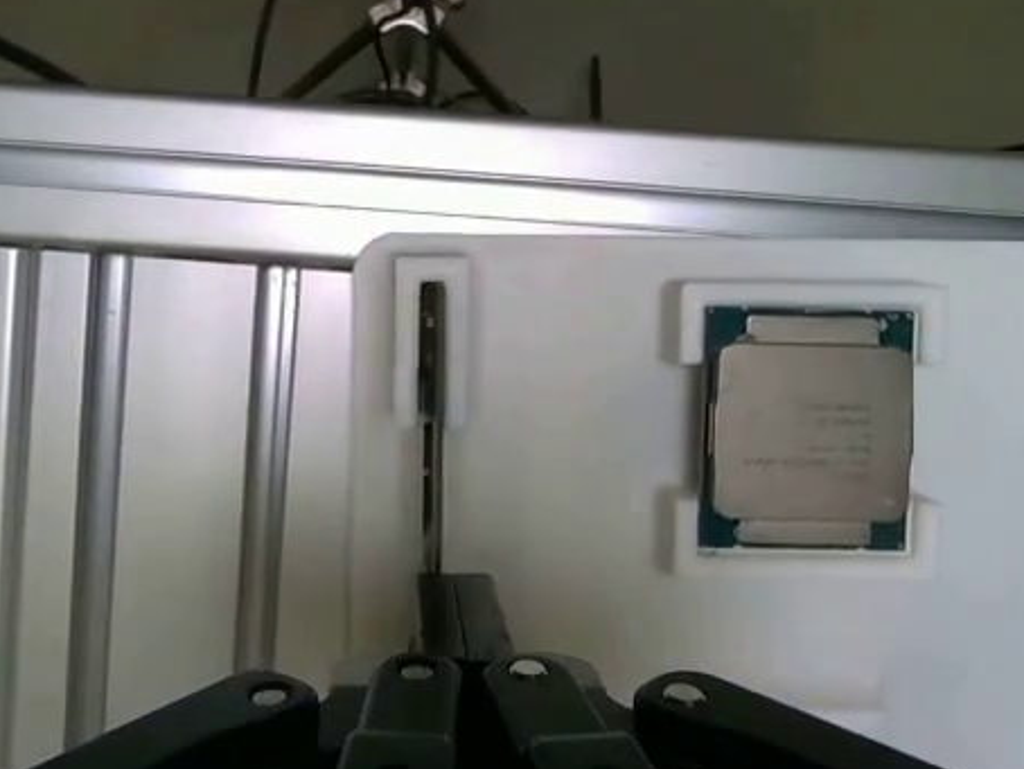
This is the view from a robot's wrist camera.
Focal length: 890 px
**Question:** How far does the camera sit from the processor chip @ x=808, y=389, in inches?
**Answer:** Roughly 7.4 in.

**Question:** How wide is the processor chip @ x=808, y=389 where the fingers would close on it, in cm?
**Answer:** Roughly 4.3 cm.

